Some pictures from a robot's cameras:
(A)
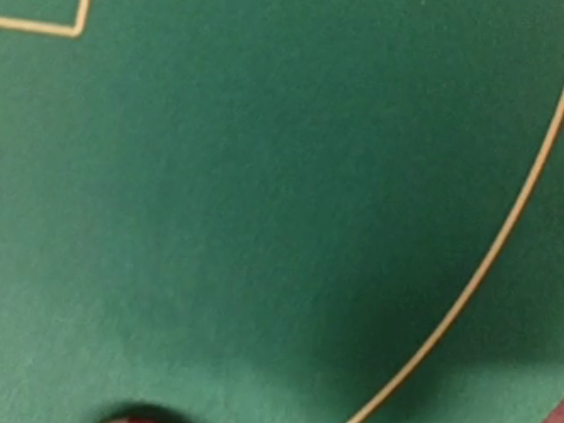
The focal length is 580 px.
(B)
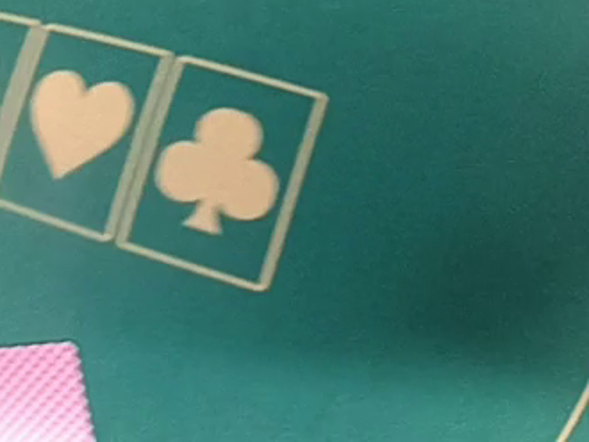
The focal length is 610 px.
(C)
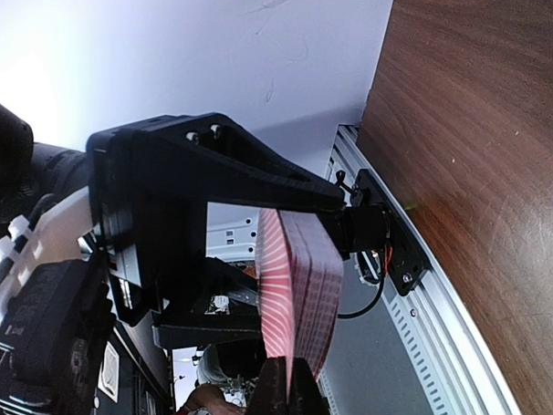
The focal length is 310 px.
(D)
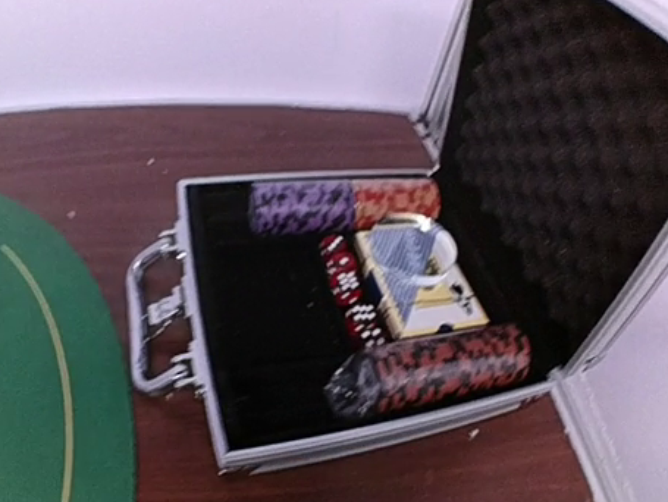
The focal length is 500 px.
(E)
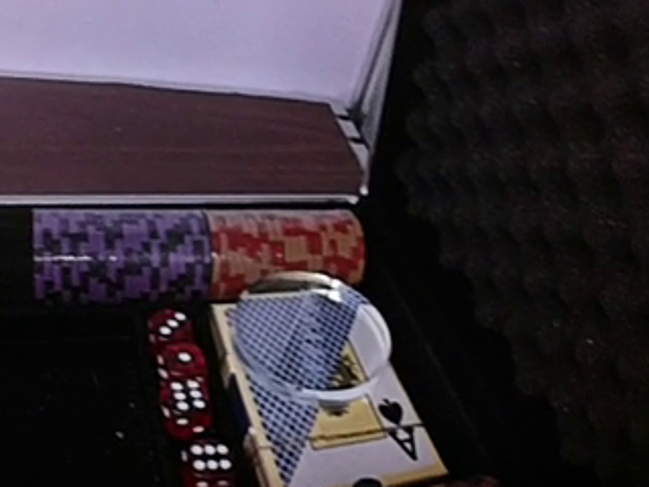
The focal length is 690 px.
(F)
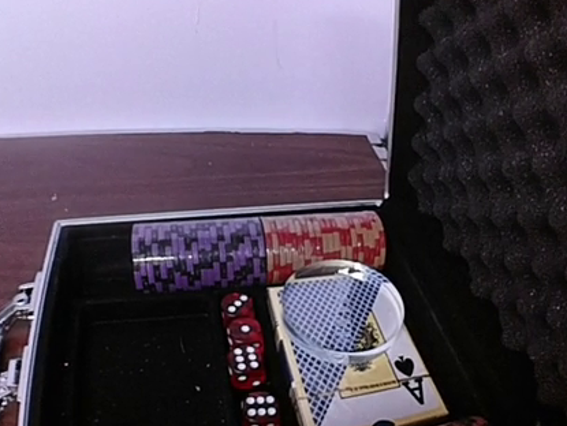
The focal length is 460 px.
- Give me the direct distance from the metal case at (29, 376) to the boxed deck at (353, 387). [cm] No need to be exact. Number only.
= 14
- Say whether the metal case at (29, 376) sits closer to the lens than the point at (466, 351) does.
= yep
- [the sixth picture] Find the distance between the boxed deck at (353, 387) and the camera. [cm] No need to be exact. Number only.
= 19
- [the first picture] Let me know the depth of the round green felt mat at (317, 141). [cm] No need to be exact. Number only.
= 11
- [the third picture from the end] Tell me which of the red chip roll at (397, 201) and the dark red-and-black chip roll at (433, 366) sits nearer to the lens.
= dark red-and-black chip roll
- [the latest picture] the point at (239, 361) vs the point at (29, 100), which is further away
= point at (29, 100)
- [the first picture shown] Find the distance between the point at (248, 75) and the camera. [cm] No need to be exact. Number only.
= 11
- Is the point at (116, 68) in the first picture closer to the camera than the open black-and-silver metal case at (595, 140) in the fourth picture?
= yep
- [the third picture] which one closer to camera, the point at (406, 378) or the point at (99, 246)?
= point at (99, 246)
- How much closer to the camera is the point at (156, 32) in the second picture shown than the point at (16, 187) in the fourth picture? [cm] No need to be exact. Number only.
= 19
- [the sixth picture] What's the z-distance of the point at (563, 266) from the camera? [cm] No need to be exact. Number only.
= 15
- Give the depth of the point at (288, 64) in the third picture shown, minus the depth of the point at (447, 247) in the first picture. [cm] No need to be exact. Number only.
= 34
